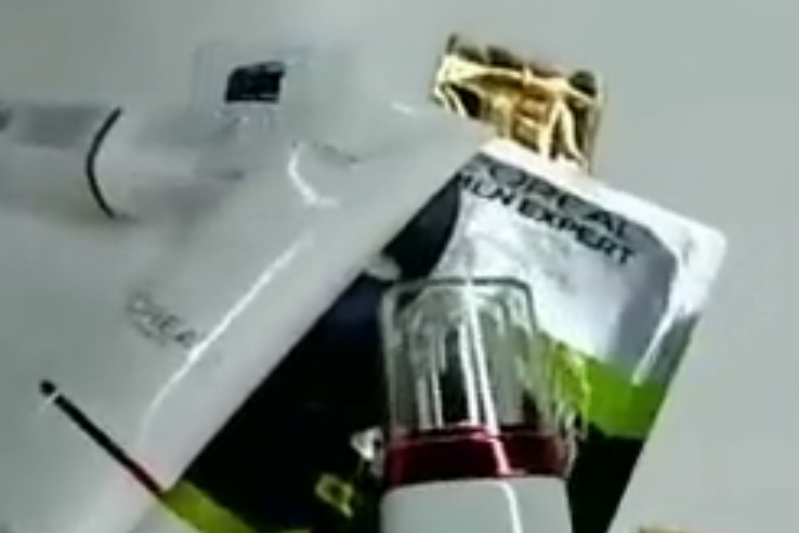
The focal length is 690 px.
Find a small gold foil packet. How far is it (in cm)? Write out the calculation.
Pixel: (540, 105)
Edge pixels: (438, 79), (600, 125)
Size in pixels = sqrt((600 - 438)^2 + (125 - 79)^2) = 168 px
Real size ≈ 6.4 cm
Depth = focal length * real size / size in pixels = 690 * 6.4 / 168 = 26.3 cm
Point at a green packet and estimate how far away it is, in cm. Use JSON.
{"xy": [621, 268], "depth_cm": 21.3}
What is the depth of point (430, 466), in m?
0.136
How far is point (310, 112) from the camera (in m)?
0.245
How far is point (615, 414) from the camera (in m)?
0.184
